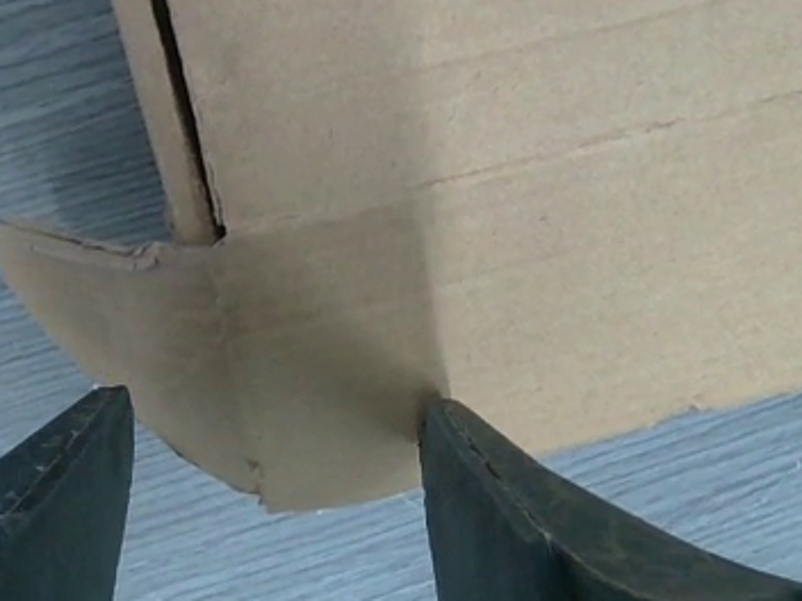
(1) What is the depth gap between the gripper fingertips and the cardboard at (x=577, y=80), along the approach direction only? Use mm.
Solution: The gripper's remaining advance to be level with the cardboard at (x=577, y=80) is 31 mm.
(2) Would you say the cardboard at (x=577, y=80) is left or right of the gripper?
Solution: With respect to the fingers, the cardboard at (x=577, y=80) is located on the right.
